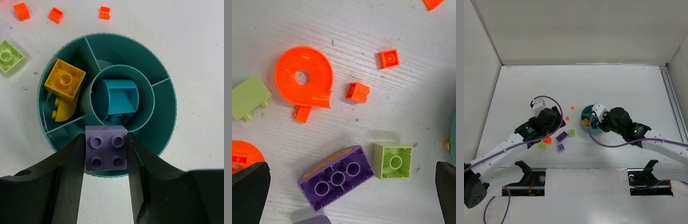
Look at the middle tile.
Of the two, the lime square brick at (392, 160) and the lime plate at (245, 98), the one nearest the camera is the lime plate.
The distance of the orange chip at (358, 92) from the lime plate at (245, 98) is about 94 mm.
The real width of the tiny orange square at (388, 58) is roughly 21 mm.
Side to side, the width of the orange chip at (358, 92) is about 19 mm.
